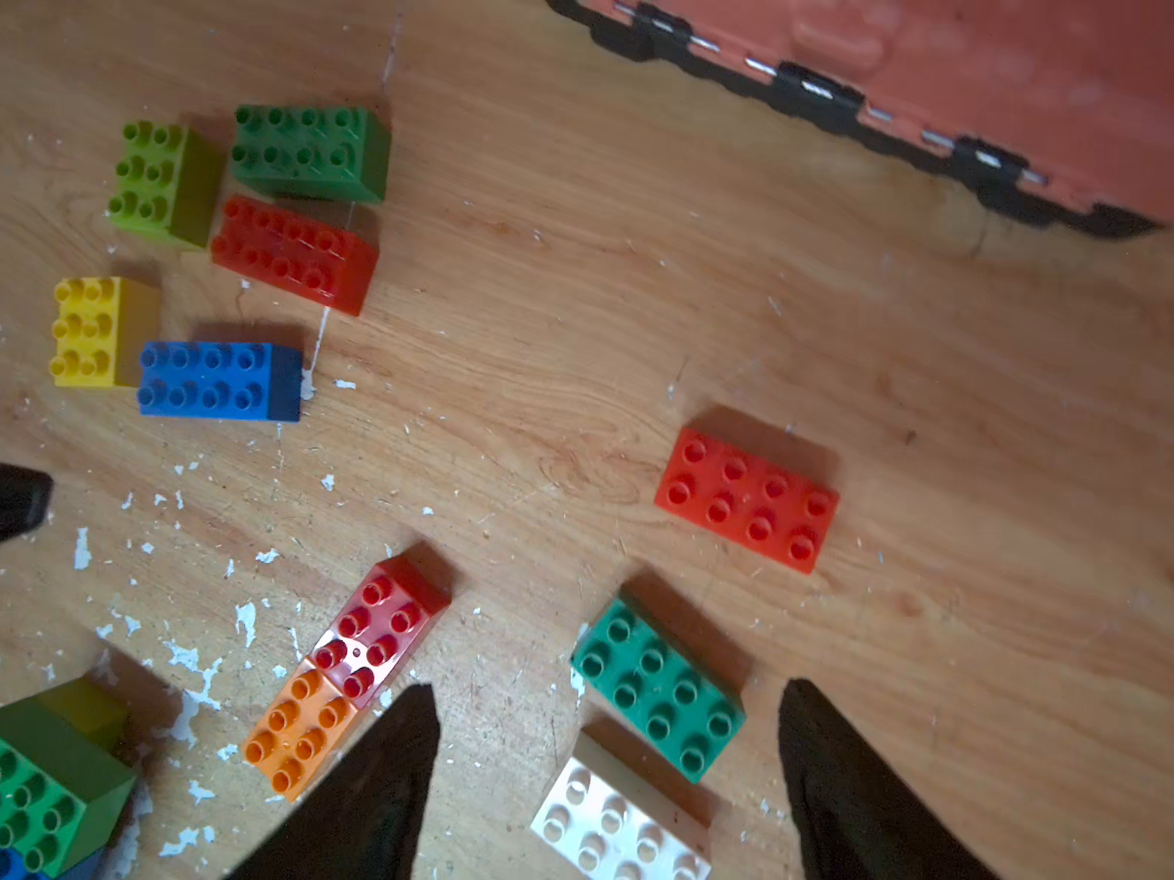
Can you estimate how long the red lego brick at (759, 505) is (centimeters)? 6.4
need width of the red lego brick at (759, 505)
I need it in centimeters. 3.2
Determine the physical width of the dark green brick at (685, 713). I need it in centimeters. 3.3
